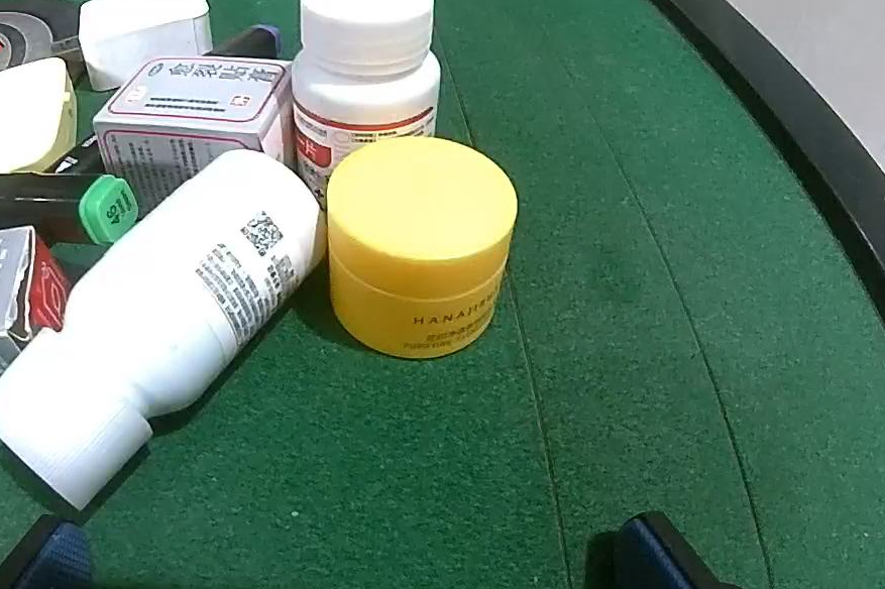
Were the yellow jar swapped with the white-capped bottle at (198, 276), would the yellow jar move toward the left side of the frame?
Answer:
Yes.
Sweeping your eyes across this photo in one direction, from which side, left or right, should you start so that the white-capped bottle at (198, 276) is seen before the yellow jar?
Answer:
Left.
